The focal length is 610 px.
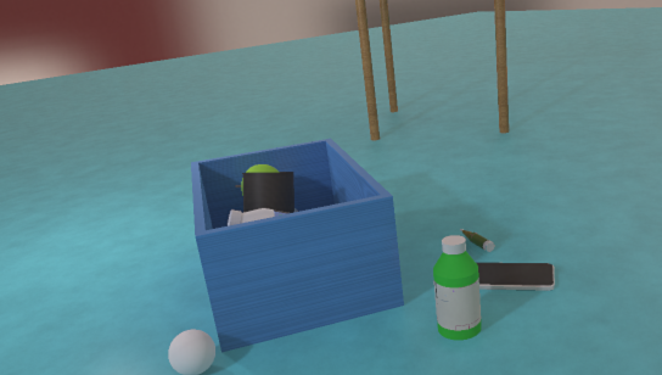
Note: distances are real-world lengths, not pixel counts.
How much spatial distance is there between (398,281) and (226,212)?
0.424 meters

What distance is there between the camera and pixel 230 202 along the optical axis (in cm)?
115.2

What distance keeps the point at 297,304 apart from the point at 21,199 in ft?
3.746

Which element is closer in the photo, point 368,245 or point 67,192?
point 368,245

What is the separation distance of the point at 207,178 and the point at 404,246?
0.378m

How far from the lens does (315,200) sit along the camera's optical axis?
1.188 m

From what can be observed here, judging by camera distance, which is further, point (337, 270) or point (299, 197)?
point (299, 197)

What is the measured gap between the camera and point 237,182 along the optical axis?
3.755 feet

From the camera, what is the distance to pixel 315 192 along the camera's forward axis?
3.884ft

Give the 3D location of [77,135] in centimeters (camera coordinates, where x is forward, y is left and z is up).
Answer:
(242.8, 95.9, 19.5)

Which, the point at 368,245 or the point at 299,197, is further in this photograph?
the point at 299,197

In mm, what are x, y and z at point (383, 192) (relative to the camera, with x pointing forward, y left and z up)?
(834, -73, -8)

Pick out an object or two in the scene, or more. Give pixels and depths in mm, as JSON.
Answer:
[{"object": "phone", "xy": [516, 276], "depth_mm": 885}, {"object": "mug", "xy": [269, 191], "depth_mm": 948}, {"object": "ball", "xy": [191, 352], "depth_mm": 758}, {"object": "bottle", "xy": [456, 291], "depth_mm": 744}]

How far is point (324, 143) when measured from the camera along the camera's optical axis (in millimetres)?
1160

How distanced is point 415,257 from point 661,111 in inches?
44.84

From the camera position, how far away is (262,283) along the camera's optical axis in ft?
2.662

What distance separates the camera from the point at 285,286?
82.0 centimetres

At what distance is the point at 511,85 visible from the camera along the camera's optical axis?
2359mm
